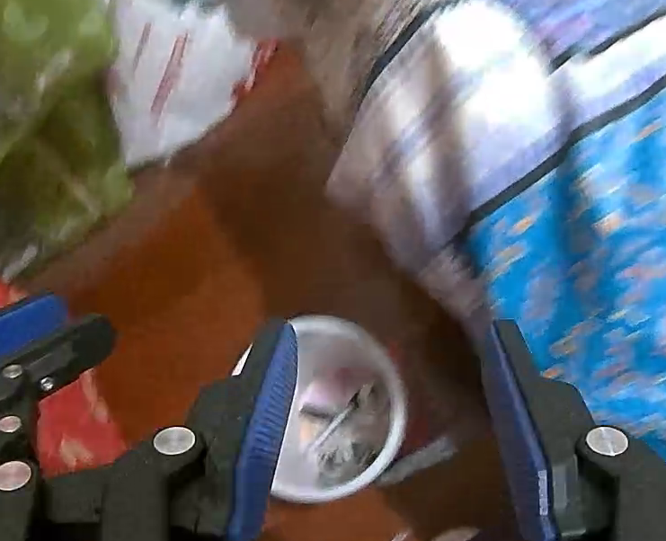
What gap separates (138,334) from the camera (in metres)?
0.838

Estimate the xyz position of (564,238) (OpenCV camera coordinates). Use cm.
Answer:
(13.0, -1.6, 29.3)

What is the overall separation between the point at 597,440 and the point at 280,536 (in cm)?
70.2

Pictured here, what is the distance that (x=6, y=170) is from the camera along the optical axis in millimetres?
724

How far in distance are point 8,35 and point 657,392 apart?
0.673m

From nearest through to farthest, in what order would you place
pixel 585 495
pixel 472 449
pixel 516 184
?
1. pixel 585 495
2. pixel 516 184
3. pixel 472 449

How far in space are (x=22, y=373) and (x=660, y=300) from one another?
0.961ft

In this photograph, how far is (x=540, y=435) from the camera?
8.1 centimetres

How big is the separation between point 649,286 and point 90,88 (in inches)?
34.51

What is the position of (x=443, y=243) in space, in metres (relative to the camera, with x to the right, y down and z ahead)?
(0.073, -0.017, 0.363)

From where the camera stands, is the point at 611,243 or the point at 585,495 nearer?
the point at 585,495

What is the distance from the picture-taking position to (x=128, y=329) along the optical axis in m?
0.845

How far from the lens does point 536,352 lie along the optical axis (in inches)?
12.44

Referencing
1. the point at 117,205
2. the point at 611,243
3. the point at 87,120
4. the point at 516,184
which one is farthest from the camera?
the point at 117,205

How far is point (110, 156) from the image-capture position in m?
0.871

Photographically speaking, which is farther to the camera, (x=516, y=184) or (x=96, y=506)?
(x=516, y=184)

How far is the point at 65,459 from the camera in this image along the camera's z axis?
0.597m

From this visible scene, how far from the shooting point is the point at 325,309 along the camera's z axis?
78.4 centimetres

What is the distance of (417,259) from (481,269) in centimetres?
7.7

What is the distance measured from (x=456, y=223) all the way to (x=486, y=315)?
2.84 inches

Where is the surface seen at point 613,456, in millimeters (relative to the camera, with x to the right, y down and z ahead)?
(41, 29, 72)

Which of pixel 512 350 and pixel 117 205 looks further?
pixel 117 205

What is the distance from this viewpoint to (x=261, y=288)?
32.16 inches
